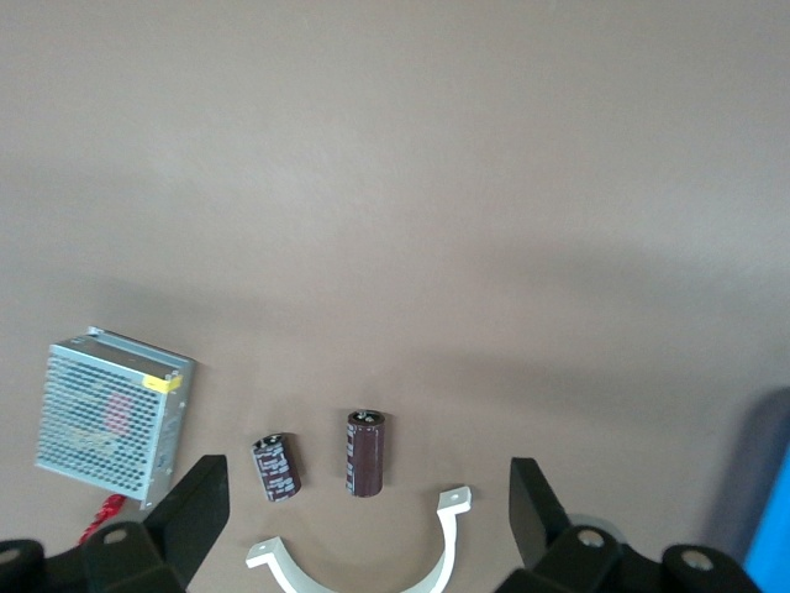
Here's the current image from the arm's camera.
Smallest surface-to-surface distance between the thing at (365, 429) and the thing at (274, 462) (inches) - 1.7in
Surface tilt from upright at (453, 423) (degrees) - 90 deg
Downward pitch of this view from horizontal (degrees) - 79 deg
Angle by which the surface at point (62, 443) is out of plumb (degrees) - 89 deg
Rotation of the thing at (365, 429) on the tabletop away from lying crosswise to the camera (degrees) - 89 deg
